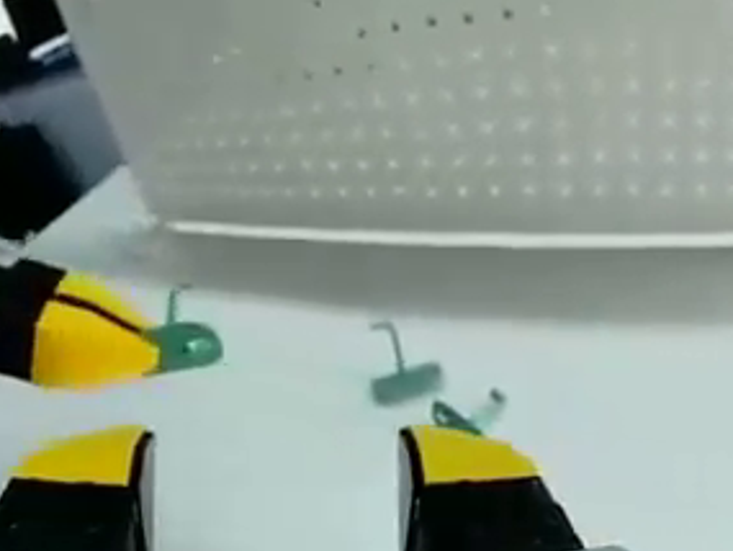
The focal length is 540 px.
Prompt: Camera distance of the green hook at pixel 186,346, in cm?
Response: I'd estimate 20cm.

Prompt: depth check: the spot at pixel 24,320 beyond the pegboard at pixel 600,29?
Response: Nope

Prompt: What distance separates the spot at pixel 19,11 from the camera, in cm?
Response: 226cm.

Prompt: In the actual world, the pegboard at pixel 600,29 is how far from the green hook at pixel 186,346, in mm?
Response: About 290mm.

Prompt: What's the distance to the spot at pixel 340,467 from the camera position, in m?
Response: Maybe 0.30m.

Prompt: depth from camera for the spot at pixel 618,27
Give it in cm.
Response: 28cm from the camera.

